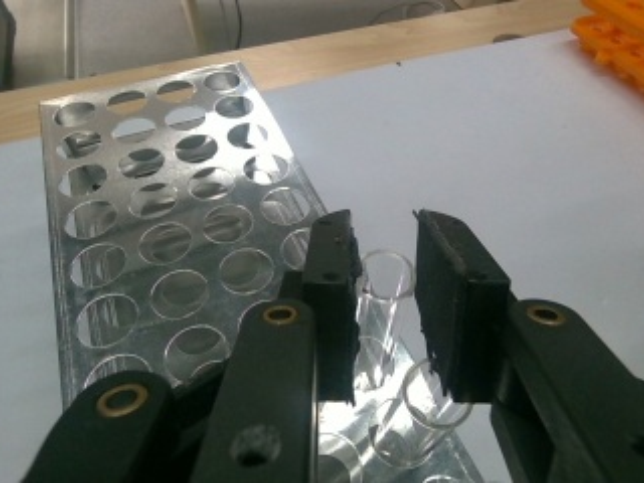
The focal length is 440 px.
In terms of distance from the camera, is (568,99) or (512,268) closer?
(512,268)

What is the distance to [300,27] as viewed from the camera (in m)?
1.73

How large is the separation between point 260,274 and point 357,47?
34.1 centimetres

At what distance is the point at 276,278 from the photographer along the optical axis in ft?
0.51

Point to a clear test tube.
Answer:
[389, 270]

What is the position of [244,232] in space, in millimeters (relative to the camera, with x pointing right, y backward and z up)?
(-29, -167, 3)

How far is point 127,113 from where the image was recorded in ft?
0.68

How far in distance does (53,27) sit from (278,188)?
203.3cm

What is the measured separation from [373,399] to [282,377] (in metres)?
0.06

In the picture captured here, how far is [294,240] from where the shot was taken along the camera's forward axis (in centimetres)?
16.5

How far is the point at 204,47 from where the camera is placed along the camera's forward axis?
4.927 ft

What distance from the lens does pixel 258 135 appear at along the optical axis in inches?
7.94

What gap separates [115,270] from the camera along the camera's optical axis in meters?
0.16

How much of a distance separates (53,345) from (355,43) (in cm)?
36.4

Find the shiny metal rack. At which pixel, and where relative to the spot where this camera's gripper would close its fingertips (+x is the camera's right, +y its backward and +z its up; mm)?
[143,232], offset (-81, -54, 11)

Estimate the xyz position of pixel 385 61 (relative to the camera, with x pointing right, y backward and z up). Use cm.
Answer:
(6.0, -41.1, 17.1)

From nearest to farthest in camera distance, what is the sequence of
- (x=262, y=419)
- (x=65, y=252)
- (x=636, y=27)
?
1. (x=262, y=419)
2. (x=65, y=252)
3. (x=636, y=27)

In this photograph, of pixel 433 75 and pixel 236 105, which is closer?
pixel 236 105

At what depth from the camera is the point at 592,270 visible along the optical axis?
24.5cm
